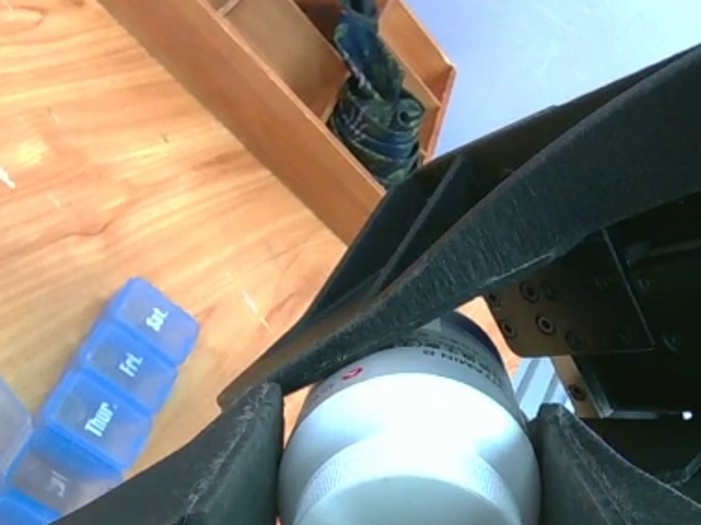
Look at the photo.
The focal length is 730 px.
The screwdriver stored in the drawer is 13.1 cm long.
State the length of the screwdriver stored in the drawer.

13.1 cm

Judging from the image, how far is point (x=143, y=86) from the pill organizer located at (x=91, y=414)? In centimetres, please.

about 21.9 cm

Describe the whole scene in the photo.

A black robotic gripper holds a white bottle with a ribbed cap above a wooden surface with a light grain. A translucent blue pill organizer with day labels sits at the lower left. Near the top, a wooden box with compartments holds a rolled-up dark patterned cloth item.

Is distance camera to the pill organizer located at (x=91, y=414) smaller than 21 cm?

no

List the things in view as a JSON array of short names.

["black gripper", "white bottle", "blue pill organizer", "wooden box with compartments", "rolled dark patterned cloth", "wooden surface"]

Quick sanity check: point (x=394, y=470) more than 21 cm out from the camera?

no

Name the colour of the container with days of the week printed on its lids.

Translucent blue

